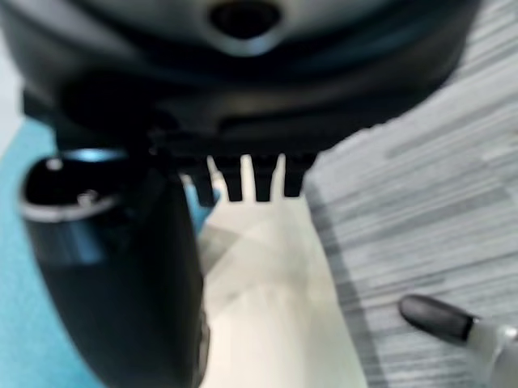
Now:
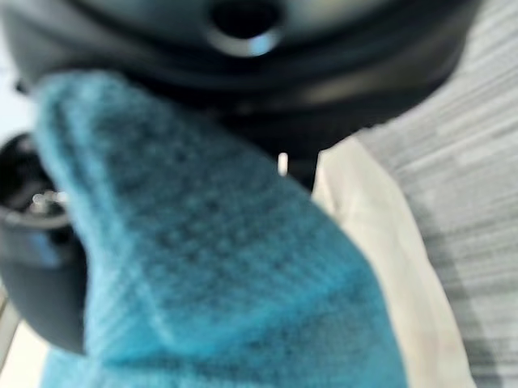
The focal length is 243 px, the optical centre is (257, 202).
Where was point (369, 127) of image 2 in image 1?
on the gripper
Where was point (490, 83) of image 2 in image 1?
hidden
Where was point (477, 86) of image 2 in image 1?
hidden
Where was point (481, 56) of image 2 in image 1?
hidden
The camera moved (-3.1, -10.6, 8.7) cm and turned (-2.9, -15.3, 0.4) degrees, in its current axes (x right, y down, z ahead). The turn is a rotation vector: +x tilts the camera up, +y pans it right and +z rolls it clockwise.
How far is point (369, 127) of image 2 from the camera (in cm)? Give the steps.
In image 1: it moves with the camera, so can't triangulate
Depth by eye: about 6.6 cm
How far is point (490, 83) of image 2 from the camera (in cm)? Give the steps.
In image 1: hidden, so can't triangulate
Depth by eye: about 53.9 cm
